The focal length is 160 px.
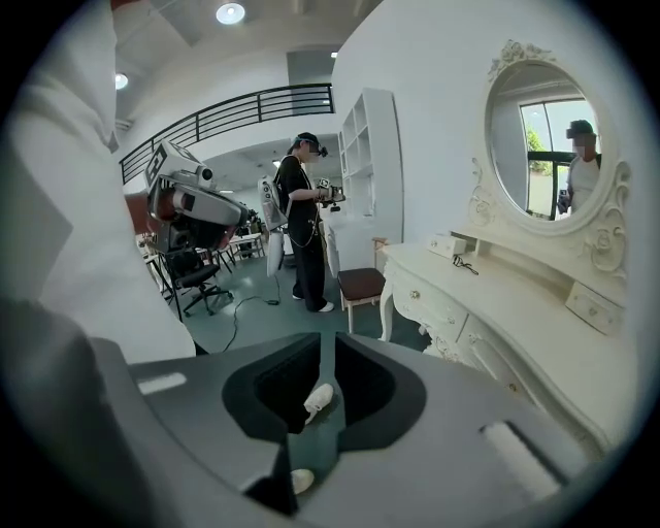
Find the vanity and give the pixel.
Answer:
(495, 300)

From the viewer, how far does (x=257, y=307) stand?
162.3cm

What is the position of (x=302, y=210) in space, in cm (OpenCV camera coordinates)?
(-20.0, -37.4, 111.7)

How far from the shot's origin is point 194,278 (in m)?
1.44

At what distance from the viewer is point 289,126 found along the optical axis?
7.766 feet

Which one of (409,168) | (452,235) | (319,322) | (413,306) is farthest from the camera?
(319,322)

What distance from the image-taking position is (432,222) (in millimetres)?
930

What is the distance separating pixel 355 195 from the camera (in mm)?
1768

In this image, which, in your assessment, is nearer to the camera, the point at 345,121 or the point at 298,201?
the point at 298,201

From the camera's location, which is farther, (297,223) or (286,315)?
(286,315)

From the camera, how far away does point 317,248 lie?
4.057 ft

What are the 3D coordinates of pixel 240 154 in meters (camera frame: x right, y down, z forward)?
(-1.978, -2.388, 2.798)

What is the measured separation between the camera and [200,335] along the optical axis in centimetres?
121.5

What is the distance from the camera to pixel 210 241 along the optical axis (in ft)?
0.61

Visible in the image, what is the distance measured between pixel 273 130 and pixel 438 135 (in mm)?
2972

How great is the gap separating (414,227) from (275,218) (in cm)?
107.2

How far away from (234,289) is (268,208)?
61.73 inches

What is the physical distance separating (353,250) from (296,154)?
0.93 metres
